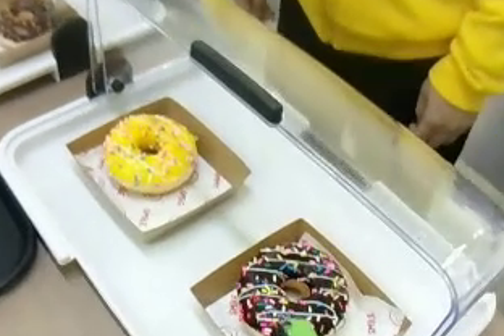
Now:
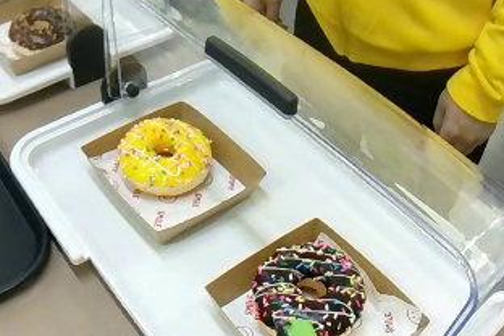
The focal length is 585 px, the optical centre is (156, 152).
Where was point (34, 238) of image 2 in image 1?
[21, 237]
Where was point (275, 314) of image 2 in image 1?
[259, 315]
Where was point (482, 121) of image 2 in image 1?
[464, 110]
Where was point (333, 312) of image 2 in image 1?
[316, 314]
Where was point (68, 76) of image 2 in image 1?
[53, 69]
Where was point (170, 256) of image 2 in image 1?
[155, 255]
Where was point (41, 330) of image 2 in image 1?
[28, 330]
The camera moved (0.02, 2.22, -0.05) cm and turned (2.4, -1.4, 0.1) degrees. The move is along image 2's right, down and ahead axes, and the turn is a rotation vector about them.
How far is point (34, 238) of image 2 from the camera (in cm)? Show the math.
Match in image 1: (21, 237)
Lens distortion: small
Corrected for the turn = (21, 237) rotated by (-2.4, 1.4, -0.1) degrees = (35, 262)
Shift in y = 262 - 238 = 24 px
Pixels from centre = 262 - 152 = 110 px
Depth = (focal length * move down - pixels from centre * move ahead) / shift = (585 * 2.22 - 110 * (-0.05)) / 24 = (1298.7 - (-5.5)) / 24 = 1304.2 / 24 = 54.3 cm
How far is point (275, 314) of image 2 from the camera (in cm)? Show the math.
Match in image 1: (259, 315)
Lens distortion: too large to triangulate
Depth ≈ 43.9 cm
